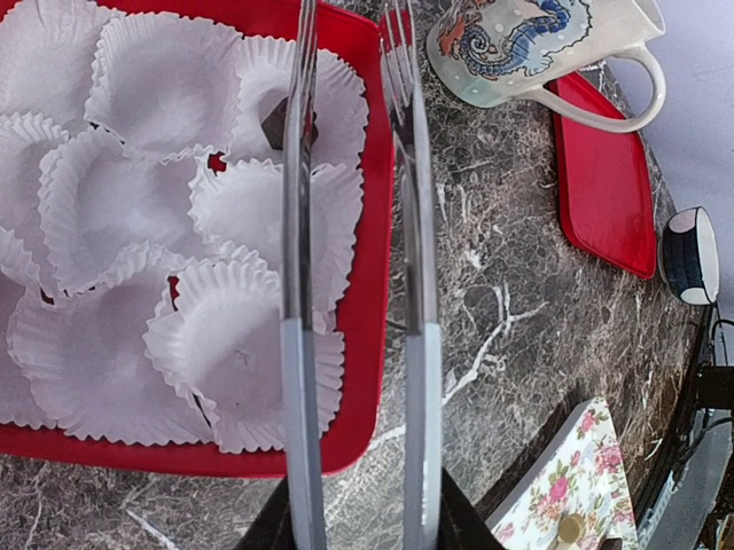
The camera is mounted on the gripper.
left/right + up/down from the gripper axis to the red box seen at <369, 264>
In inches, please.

0.1 to the right; 1.2 up

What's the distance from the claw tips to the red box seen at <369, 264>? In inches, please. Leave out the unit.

3.3

